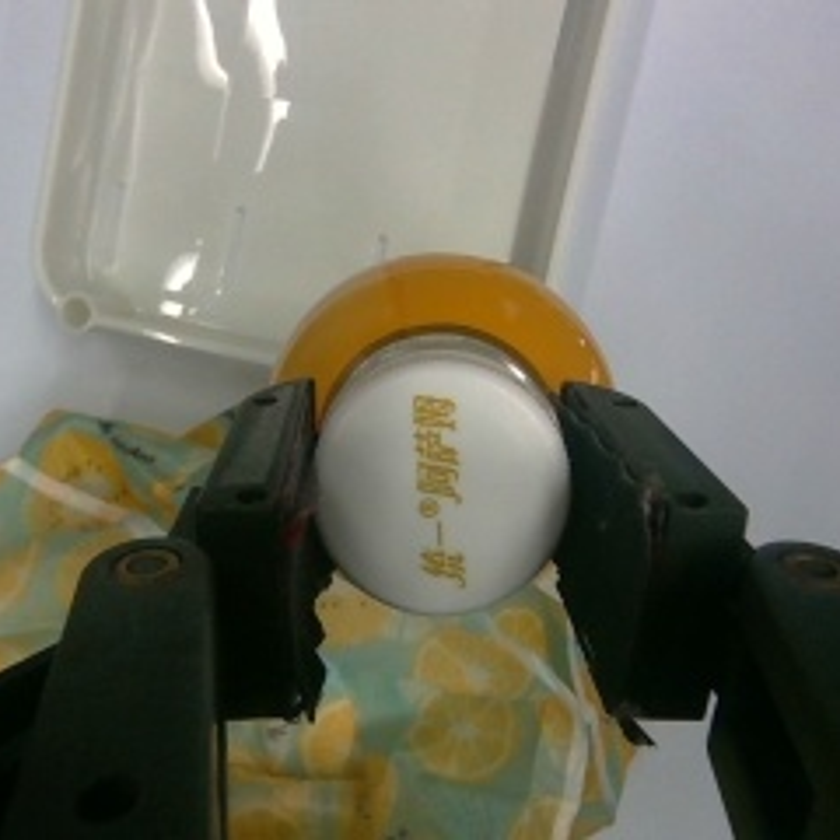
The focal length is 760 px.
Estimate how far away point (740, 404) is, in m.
0.321
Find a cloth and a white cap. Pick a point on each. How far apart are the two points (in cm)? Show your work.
Cloth: pixel (463, 743), depth ~ 32.0 cm
White cap: pixel (442, 463), depth ~ 9.2 cm
Gap across the image ~ 13.5 cm
Depth gap = 32.0 - 9.2 = 22.8 cm
Total distance = sqrt(gap across the image**2 + depth gap**2) = sqrt(13.5**2 + 22.8**2) = 26.5 cm
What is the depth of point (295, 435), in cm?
9.4
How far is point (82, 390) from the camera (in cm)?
35.1
